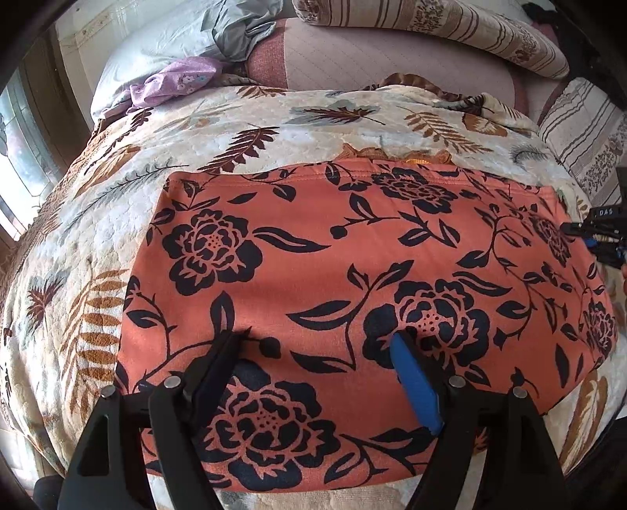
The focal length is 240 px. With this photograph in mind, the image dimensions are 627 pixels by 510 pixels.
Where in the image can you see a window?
(23, 172)

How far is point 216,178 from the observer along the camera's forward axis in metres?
0.20

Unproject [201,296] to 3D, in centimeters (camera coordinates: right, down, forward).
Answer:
(-6.7, 1.6, 13.3)

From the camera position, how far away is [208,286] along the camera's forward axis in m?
0.14

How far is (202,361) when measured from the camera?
84 mm

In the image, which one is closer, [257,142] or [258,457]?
[258,457]

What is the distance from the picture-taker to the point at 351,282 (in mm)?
132

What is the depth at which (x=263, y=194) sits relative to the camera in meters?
0.19

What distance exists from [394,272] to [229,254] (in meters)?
0.10

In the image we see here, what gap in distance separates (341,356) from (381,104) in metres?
0.45

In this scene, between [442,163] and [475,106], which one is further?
[475,106]

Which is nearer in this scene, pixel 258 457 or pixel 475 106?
pixel 258 457

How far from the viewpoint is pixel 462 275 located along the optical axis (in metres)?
0.13

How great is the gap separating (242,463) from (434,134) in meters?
0.44

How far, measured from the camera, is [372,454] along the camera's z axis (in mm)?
85

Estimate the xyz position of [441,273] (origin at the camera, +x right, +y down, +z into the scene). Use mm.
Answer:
(77, 2, 130)

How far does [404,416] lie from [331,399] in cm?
3.7

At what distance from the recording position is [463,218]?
15.9cm
